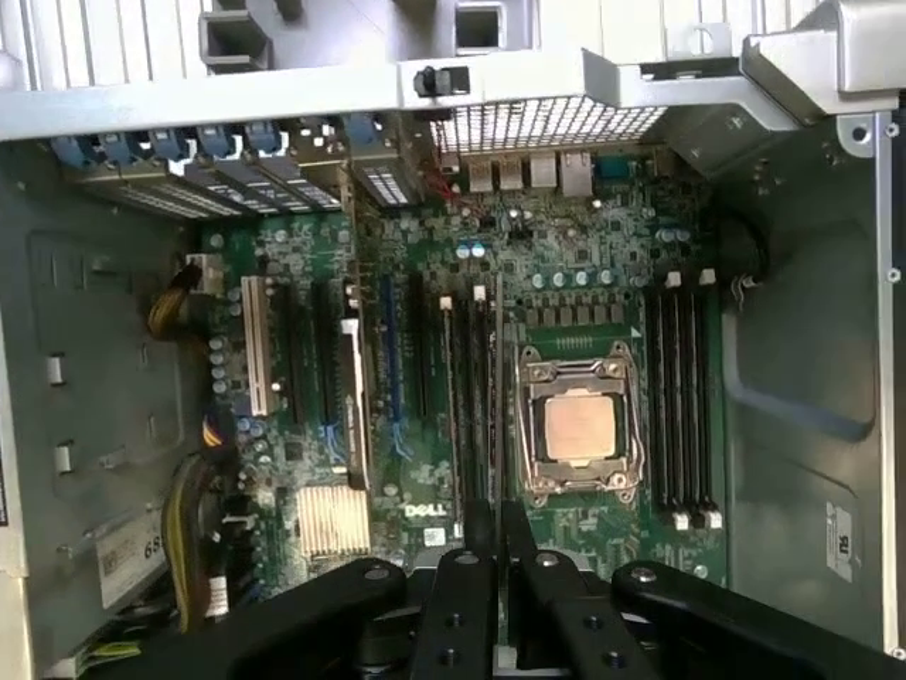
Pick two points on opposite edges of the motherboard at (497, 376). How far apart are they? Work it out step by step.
Actual span: about 31.6 cm
Edge pixels: (213, 388), (718, 367)
Span in pixels = sqrt((718 - 213)^2 + (388 - 367)^2) = 505 px
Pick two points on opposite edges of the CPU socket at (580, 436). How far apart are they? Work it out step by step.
Actual span: about 8.2 cm
Edge pixels: (578, 360), (582, 490)
Span in pixels = sqrt((582 - 578)^2 + (490 - 360)^2) = 130 px
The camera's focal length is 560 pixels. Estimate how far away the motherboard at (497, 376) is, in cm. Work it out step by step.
Depth = focal length * actual span / span in pixels = 560 * 31.6 / 505 = 35.0 cm
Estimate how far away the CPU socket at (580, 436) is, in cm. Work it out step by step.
Depth = focal length * actual span / span in pixels = 560 * 8.2 / 130 = 35.3 cm
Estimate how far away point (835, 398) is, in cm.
23.5
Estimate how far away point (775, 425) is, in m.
0.292
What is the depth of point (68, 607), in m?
0.237
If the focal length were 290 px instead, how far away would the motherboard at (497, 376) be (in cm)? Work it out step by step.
Depth = focal length * actual span / span in pixels = 290 * 31.6 / 505 = 18.1 cm
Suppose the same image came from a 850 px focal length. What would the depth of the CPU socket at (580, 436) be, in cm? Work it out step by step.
Depth = focal length * actual span / span in pixels = 850 * 8.2 / 130 = 53.6 cm
